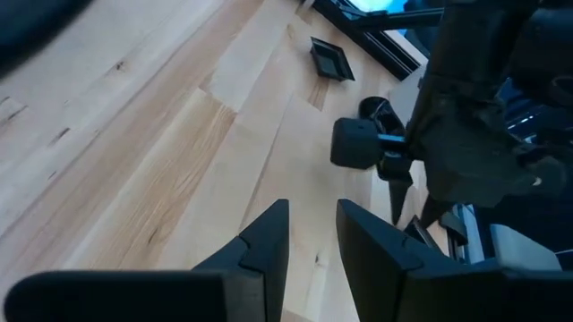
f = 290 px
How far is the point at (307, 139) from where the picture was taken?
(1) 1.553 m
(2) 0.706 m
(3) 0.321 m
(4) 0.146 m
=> 3
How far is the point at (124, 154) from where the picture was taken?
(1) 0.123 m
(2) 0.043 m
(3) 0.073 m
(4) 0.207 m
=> 4
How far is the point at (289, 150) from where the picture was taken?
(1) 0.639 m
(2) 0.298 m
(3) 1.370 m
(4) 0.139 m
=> 2
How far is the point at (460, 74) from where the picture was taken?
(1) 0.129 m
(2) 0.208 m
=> 2
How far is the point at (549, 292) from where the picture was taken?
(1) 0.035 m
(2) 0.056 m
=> 1
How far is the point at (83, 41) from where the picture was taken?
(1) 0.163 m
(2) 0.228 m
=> 2
